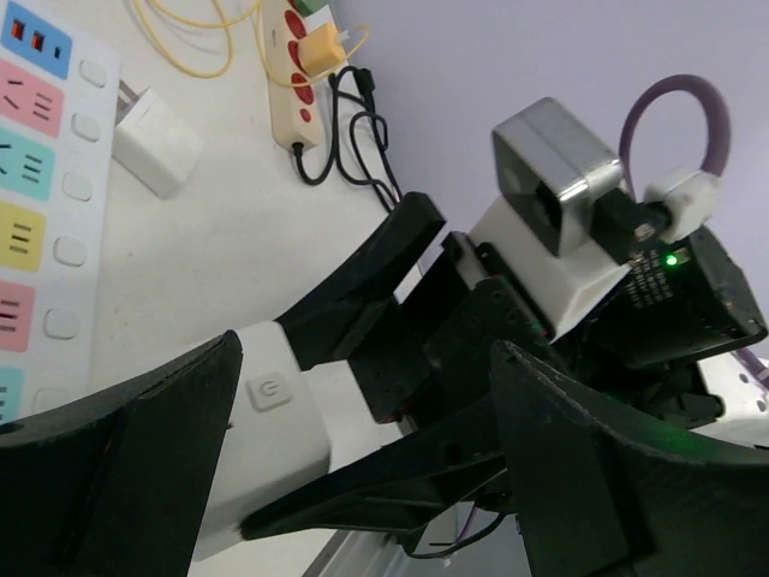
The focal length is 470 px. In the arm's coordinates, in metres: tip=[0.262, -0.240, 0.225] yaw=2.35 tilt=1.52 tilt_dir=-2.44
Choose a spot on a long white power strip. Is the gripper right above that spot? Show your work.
Long white power strip: at (60, 77)
Spot straight below the gripper: (279, 371)
Offset right in the image: about -0.080 m
Offset up in the image: about 0.191 m
Image right, in the arm's axes = (cos(yaw), sin(yaw)) = (cos(2.35), sin(2.35)) = (-0.703, 0.711)
Image up, in the arm's axes = (-sin(yaw), cos(yaw)) = (-0.711, -0.703)
Move = offset right * image right + offset up * image up = -0.080 * (-0.703, 0.711) + 0.191 * (-0.711, -0.703) = (-0.080, -0.191) m
Target = tip + move = (0.262, -0.240) + (-0.080, -0.191) = (0.182, -0.431) m
Length of the move = sqrt((-0.080)^2 + (-0.191)^2) = 0.207 m
Lined up (within 0.02 m)? 0.207 >= 0.02, so no
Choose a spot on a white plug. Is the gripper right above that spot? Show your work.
White plug: at (159, 149)
Spot straight below the gripper: (279, 371)
Offset right in the image: about -0.012 m
Offset up in the image: about 0.196 m
Image right, in the arm's axes = (cos(yaw), sin(yaw)) = (cos(2.35), sin(2.35)) = (-0.703, 0.711)
Image up, in the arm's axes = (-sin(yaw), cos(yaw)) = (-0.711, -0.703)
Move = offset right * image right + offset up * image up = -0.012 * (-0.703, 0.711) + 0.196 * (-0.711, -0.703) = (-0.131, -0.146) m
Target = tip + move = (0.262, -0.240) + (-0.131, -0.146) = (0.131, -0.386) m
Length of the move = sqrt((-0.131)^2 + (-0.146)^2) = 0.196 m
Lined up (within 0.02 m)? 0.196 >= 0.02, so no
